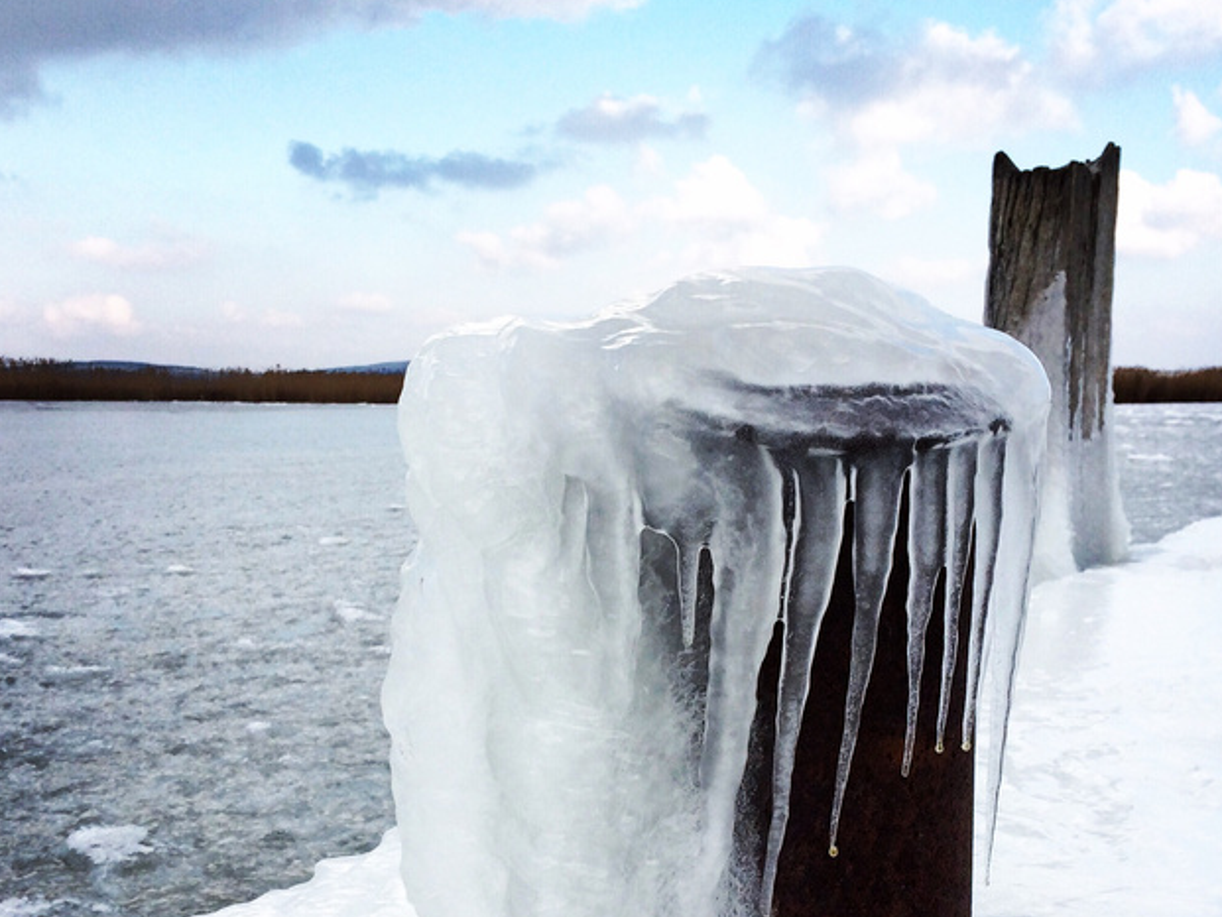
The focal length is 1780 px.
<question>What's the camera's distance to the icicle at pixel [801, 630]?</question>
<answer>1.24 meters</answer>
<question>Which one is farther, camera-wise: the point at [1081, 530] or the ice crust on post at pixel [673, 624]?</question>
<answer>The point at [1081, 530]</answer>
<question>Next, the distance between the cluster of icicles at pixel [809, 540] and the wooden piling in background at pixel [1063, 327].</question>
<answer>2.61 meters</answer>
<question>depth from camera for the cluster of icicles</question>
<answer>1.22 meters</answer>
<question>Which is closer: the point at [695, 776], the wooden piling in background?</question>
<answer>The point at [695, 776]</answer>
